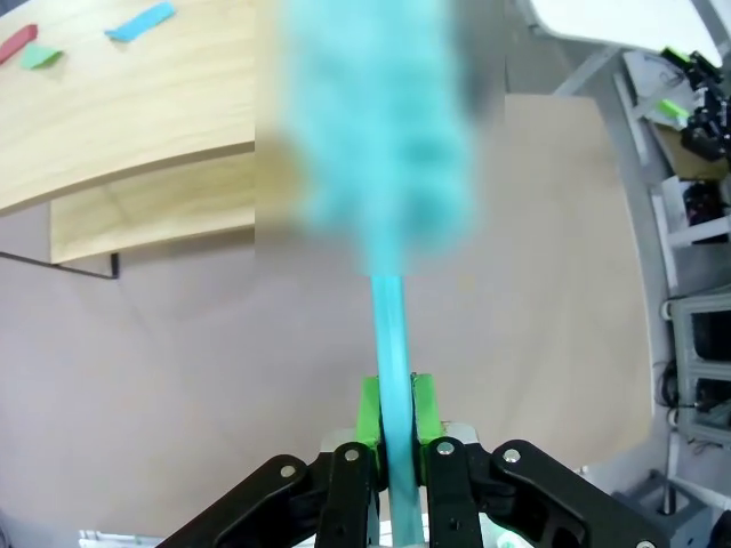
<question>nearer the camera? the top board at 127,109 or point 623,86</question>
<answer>top board at 127,109</answer>
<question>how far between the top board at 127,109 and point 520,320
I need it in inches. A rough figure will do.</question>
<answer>21</answer>
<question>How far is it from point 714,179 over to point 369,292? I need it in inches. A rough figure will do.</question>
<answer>87</answer>
